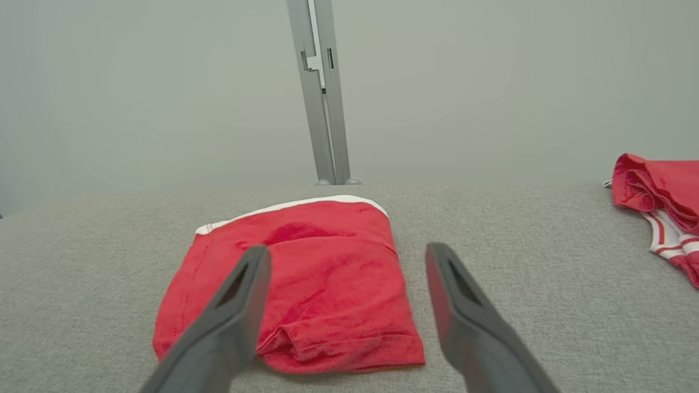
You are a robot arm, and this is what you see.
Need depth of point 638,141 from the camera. 71.3 cm, roughly.
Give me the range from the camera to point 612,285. Approximately 27.6 cm.
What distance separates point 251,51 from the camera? 76.6 cm from the camera.
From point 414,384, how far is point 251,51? The distance is about 71.1 cm.
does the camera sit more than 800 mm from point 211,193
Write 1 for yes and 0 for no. 0
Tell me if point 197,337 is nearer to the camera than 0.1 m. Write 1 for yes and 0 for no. 1
